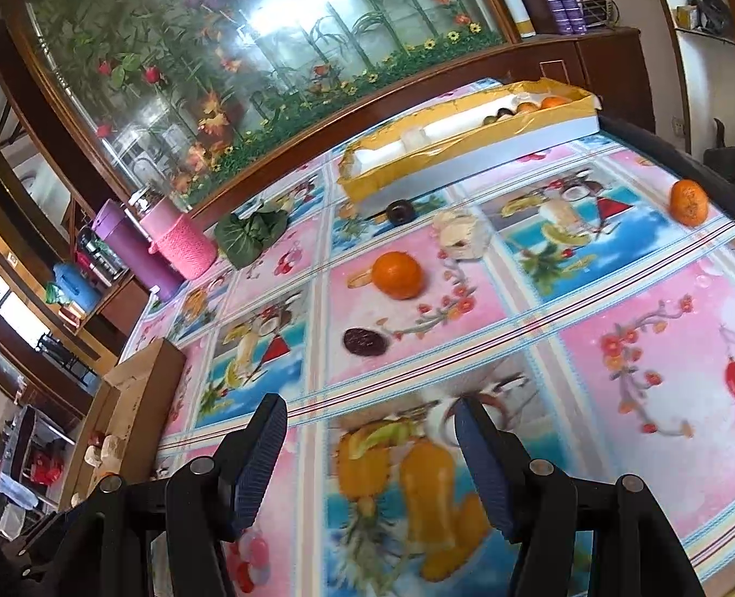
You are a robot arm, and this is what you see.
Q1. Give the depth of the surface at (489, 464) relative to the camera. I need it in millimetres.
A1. The surface at (489, 464) sits about 76 mm away.

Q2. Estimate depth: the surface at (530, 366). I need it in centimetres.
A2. Close to 15.4 cm.

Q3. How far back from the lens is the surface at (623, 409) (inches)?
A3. Close to 4.4 in.

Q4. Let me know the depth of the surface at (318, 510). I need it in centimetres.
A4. About 15.3 cm.

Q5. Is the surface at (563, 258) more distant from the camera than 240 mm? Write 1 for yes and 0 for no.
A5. 0

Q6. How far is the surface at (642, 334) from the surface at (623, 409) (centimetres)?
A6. approx 4.4 cm

